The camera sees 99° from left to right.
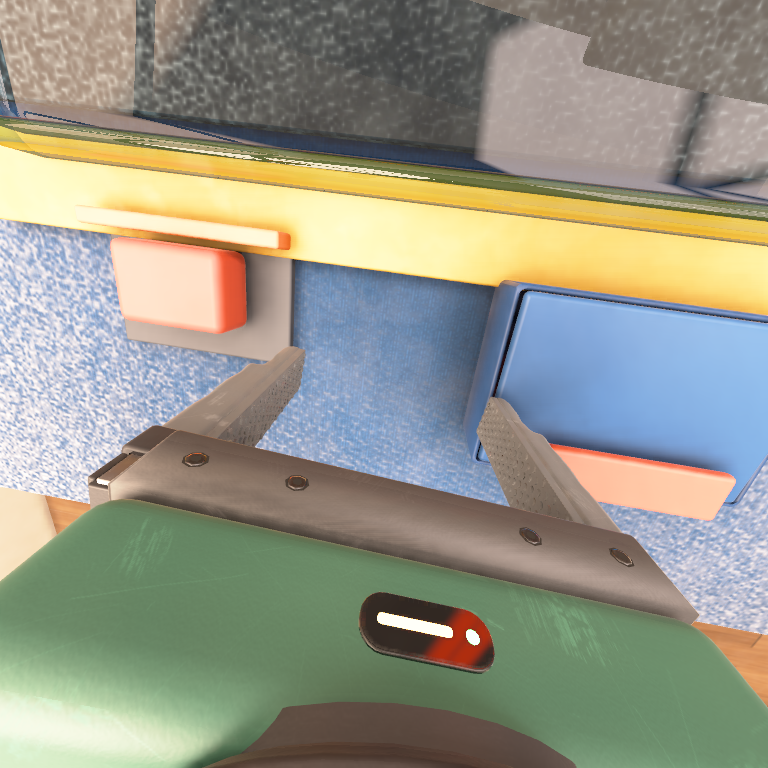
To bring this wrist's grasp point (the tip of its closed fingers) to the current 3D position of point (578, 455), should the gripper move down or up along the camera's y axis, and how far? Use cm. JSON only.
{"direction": "down", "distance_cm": 3.4}

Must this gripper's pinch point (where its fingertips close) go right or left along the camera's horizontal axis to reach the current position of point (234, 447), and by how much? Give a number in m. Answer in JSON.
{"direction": "left", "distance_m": 0.039}

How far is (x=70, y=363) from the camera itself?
0.273 meters

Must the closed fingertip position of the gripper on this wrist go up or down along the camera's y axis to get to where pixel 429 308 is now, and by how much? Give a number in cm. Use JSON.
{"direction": "up", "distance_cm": 5.7}

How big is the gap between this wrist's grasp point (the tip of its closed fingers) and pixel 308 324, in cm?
9.4

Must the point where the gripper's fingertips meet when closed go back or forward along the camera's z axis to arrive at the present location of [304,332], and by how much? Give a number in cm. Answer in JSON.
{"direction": "forward", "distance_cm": 5.4}

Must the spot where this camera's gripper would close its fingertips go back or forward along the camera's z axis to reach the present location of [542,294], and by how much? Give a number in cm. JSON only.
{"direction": "back", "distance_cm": 2.4}

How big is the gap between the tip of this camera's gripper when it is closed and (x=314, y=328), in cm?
9.0

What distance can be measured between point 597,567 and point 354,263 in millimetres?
193

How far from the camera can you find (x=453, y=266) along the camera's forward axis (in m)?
0.203

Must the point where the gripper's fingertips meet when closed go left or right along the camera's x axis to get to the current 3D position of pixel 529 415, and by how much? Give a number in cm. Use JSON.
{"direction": "right", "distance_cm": 7.8}

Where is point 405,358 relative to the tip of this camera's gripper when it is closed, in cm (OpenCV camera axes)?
(1.0, -2.3, 5.2)

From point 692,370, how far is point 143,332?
0.351m

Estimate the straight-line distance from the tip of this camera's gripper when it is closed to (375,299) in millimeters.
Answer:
76

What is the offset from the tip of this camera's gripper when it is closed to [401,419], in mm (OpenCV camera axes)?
(8, 23, 70)

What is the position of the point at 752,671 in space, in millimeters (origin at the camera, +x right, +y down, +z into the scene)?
(1427, 1113, 1259)

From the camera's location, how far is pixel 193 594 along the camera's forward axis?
4.2 centimetres

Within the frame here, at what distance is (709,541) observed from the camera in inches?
10.31

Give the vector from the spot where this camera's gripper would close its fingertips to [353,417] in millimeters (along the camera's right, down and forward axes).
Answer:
(-30, 22, 74)

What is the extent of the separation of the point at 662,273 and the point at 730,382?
0.070 meters
